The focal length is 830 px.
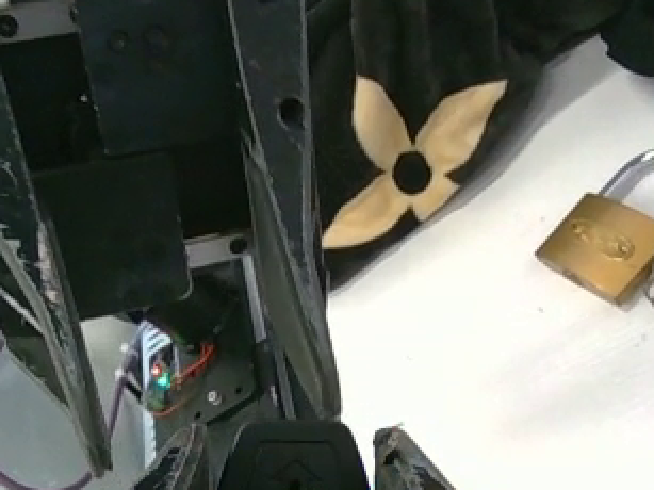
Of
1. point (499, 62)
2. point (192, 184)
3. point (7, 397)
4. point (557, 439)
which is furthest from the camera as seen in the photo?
point (7, 397)

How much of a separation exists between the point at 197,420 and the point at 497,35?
34.0cm

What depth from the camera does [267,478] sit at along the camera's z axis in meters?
0.13

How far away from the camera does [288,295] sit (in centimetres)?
21.7

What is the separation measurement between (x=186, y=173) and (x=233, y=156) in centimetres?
1.5

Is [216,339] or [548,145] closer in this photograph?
[548,145]

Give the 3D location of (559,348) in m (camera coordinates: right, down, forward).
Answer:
(0.134, 0.060, 0.479)

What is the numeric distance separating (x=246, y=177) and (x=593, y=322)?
0.932 ft

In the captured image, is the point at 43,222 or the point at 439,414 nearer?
the point at 43,222

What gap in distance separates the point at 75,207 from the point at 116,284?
0.03m

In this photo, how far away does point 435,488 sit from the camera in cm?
11.0

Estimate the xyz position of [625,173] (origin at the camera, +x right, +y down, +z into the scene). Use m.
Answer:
(0.181, -0.042, 0.518)

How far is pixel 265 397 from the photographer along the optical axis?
594 mm

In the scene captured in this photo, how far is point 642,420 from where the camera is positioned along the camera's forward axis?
0.42 metres

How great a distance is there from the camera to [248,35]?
0.22 m

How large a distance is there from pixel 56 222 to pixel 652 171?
387 mm

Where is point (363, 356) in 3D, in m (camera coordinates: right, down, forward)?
(0.024, 0.077, 0.565)

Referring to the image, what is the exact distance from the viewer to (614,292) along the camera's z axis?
1.520ft

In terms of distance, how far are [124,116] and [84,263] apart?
0.150ft

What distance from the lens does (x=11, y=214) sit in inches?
8.04

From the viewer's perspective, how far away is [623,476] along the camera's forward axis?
41.3cm

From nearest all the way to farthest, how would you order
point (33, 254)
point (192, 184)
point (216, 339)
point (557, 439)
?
1. point (33, 254)
2. point (192, 184)
3. point (557, 439)
4. point (216, 339)

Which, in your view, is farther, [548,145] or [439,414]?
[548,145]
